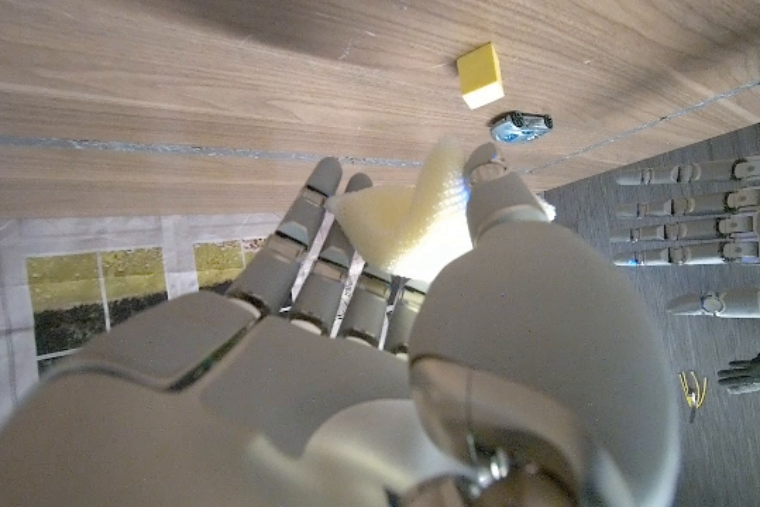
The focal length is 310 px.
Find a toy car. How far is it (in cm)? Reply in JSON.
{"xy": [521, 126], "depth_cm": 31.4}
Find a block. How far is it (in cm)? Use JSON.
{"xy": [480, 74], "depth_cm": 21.0}
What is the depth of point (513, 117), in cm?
30.8
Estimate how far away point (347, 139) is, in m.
0.315
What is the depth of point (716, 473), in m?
1.658
